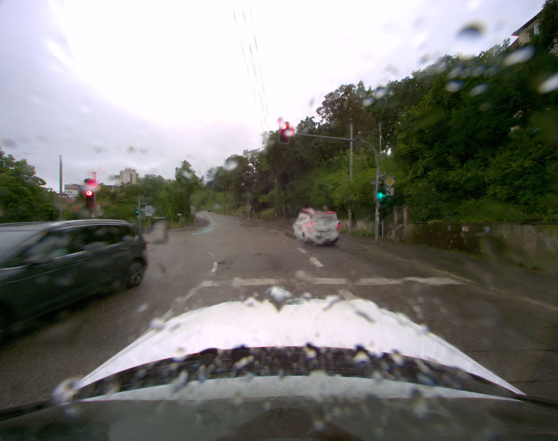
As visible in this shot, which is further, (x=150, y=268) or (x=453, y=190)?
(x=453, y=190)

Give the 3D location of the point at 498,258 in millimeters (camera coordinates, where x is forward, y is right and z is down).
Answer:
(6696, 6920, 1243)

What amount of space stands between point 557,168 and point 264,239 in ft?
42.9

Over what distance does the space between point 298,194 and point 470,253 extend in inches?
850

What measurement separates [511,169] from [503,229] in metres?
1.82

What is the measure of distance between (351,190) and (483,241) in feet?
32.6

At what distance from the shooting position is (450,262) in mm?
6839

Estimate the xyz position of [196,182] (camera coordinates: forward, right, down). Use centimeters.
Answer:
(4057, -1675, -699)

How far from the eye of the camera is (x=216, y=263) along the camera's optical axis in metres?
7.61

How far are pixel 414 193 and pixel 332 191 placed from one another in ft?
35.2

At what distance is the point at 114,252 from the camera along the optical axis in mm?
4473

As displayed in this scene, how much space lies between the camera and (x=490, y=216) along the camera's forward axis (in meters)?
7.16

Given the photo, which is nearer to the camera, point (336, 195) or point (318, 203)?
point (336, 195)

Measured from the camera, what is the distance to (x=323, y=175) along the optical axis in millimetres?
23968

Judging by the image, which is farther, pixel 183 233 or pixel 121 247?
pixel 183 233

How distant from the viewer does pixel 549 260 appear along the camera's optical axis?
17.9 ft

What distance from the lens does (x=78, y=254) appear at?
11.8 feet

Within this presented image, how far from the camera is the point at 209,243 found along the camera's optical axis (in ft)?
46.0

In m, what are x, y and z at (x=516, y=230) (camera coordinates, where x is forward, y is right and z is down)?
(6.21, 6.95, 0.32)

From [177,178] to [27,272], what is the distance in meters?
40.7

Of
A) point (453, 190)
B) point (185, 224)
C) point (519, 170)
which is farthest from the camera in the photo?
point (185, 224)

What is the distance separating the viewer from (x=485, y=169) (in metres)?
7.41

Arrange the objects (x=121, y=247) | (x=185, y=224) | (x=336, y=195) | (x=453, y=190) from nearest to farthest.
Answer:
(x=121, y=247) → (x=453, y=190) → (x=336, y=195) → (x=185, y=224)
